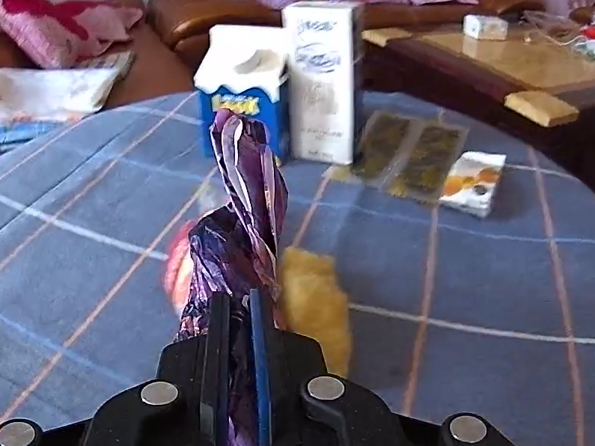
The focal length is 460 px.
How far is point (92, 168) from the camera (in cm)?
39.9
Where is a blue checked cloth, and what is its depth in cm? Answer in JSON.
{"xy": [539, 322], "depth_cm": 21.2}
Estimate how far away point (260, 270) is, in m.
0.143
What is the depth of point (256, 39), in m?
0.364
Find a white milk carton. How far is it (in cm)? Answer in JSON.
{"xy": [322, 31], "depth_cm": 33.4}
